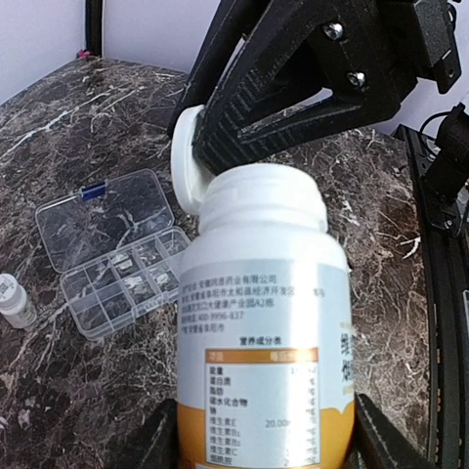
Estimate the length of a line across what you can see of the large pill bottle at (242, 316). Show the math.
True size ≈ 4.4 cm
Edges: (178, 316), (350, 316)
Apparent size = 350 - 178 = 172 px
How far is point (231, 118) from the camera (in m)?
0.10
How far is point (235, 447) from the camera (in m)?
0.06
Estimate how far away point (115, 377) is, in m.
0.23
